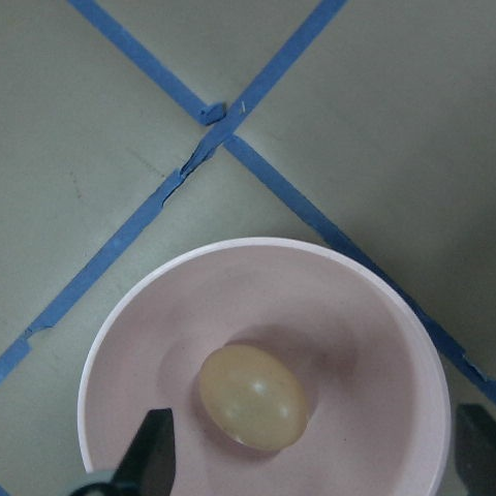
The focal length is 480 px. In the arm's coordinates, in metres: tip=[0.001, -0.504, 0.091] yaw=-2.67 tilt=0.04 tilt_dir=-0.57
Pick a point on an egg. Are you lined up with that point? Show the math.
Egg: at (252, 397)
Spot straight below the gripper: (301, 348)
Offset right in the picture: about -0.024 m
Offset up in the picture: about -0.012 m
Picture right, in the arm's axes = (cos(yaw), sin(yaw)) = (cos(-2.67), sin(-2.67)) = (-0.891, -0.454)
Picture up, in the arm's axes = (-sin(yaw), cos(yaw)) = (0.454, -0.891)
Move = offset right * picture right + offset up * picture up = -0.024 * (-0.891, -0.454) + (-0.012) * (0.454, -0.891) = (0.016, 0.022) m
New position = tip + move = (0.001, -0.504) + (0.016, 0.022) = (0.017, -0.482) m
Length of the move = sqrt(0.016^2 + 0.022^2) = 0.027 m
Lined up (within 0.02 m)? 0.027 >= 0.02, so no
